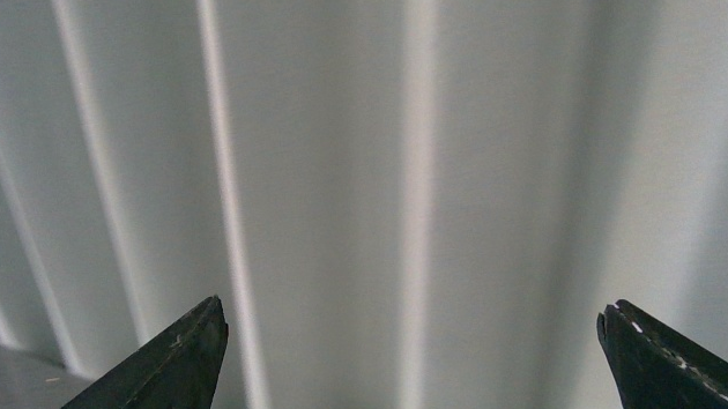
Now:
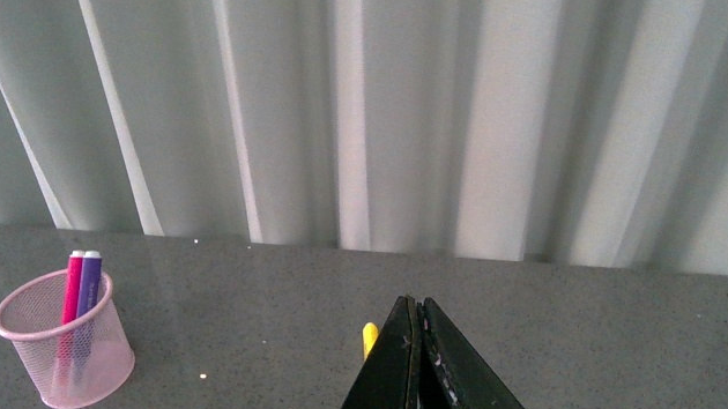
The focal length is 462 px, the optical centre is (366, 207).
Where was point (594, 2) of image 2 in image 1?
out of view
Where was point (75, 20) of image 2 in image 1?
[214, 184]
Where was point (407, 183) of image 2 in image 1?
out of view
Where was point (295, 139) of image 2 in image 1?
[499, 387]
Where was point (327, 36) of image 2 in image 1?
[586, 248]
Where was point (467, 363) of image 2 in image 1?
on the gripper
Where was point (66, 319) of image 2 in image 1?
out of view
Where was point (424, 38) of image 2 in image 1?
out of view
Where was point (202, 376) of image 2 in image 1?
out of view
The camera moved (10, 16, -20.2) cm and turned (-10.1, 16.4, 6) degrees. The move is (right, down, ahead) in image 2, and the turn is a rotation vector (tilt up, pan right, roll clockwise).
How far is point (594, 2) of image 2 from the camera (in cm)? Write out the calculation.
Match in image 1: out of view, so can't triangulate
Depth ≈ 48.2 cm
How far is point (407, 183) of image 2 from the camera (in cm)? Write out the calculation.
Match in image 1: out of view, so can't triangulate
Depth ≈ 61.0 cm
